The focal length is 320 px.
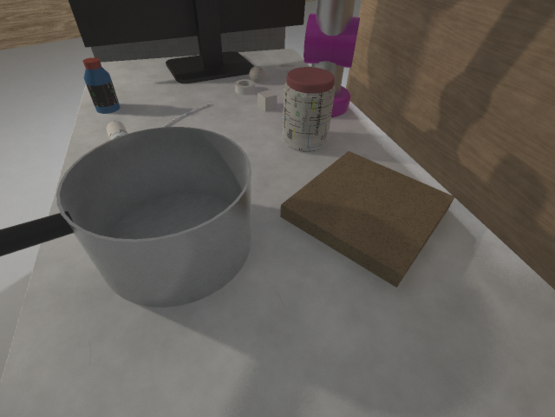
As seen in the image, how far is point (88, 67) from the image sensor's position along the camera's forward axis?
2.043 feet

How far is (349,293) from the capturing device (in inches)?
14.78

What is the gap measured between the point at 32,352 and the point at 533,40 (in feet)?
2.828

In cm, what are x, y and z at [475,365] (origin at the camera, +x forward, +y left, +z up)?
(31.9, -19.9, -15.7)

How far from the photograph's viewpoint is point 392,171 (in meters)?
0.512

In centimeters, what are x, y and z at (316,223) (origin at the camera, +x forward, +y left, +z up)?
(42.2, -5.1, -2.0)

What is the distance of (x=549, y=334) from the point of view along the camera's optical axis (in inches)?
13.56

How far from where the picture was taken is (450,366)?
31.8cm

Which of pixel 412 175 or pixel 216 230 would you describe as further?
pixel 412 175

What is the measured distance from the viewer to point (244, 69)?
859 mm

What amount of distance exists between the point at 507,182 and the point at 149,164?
69.2 centimetres

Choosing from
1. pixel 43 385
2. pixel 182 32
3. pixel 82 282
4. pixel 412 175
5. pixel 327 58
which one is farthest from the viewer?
pixel 182 32

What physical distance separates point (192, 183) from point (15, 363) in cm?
28.3

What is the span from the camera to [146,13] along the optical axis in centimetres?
74.2

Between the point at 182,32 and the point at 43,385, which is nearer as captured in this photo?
the point at 43,385

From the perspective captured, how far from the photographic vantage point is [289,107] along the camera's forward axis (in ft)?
1.786

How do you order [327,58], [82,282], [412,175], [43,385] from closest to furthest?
[43,385] < [82,282] < [412,175] < [327,58]

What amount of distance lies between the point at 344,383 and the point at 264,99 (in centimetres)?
56.7

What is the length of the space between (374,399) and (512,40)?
67.7 cm

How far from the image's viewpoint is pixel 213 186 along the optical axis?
1.551 feet

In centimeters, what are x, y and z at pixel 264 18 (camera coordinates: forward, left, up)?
(86.8, 3.7, 51.8)

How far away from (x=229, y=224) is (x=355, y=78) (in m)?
0.995
